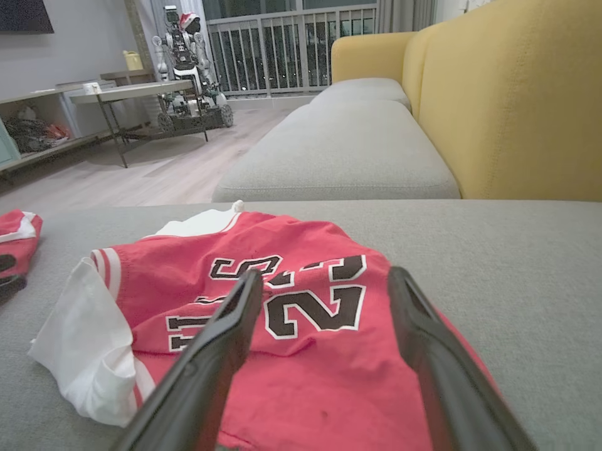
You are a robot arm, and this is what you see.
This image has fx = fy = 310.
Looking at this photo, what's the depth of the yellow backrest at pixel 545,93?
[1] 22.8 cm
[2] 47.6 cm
[2]

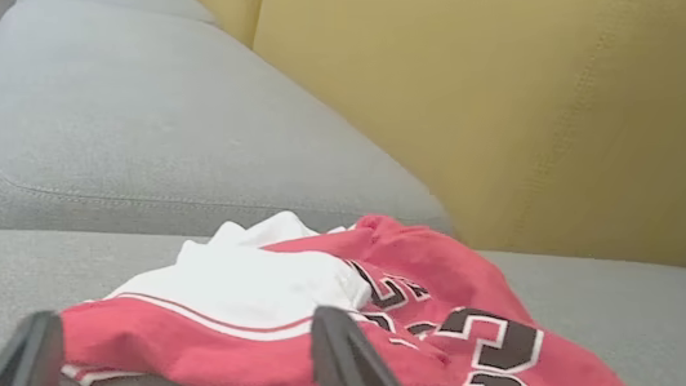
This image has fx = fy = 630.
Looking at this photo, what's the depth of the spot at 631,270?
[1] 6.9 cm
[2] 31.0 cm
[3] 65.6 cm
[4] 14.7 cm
[3]

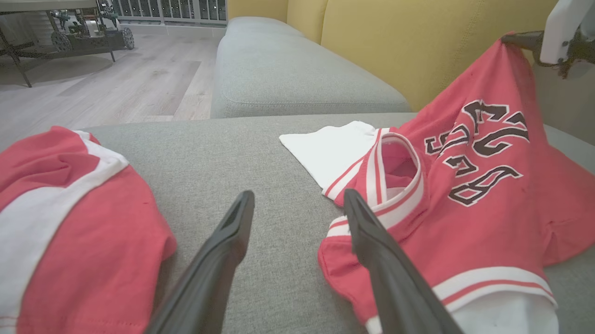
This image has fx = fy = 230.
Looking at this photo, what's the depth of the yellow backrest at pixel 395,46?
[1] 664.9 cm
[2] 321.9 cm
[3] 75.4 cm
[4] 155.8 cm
[3]

